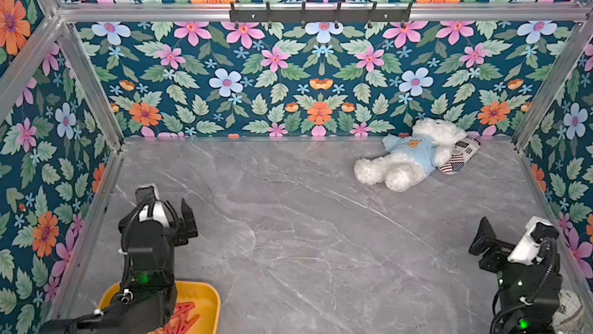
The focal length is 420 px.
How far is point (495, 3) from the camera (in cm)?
94.9
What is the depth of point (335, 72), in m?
1.102
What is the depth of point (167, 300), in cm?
69.3
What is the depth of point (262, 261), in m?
0.986
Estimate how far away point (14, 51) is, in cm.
84.4
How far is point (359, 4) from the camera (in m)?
0.948
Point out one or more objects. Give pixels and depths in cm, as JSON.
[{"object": "black hook rail", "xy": [241, 14], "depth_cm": 93.4}, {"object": "patterned pouch near bear", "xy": [464, 149], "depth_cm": 115.9}, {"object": "white teddy bear blue shirt", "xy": [405, 161], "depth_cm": 108.4}]
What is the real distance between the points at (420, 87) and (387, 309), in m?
0.588
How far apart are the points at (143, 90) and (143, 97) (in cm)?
2.3
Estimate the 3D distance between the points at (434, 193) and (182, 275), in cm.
65.8
